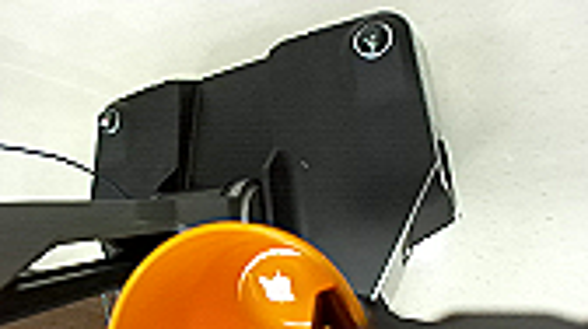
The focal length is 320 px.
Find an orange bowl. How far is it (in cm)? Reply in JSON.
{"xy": [232, 285], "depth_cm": 16.4}
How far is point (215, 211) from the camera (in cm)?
36.4
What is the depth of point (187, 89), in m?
0.614
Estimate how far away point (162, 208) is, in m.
0.321
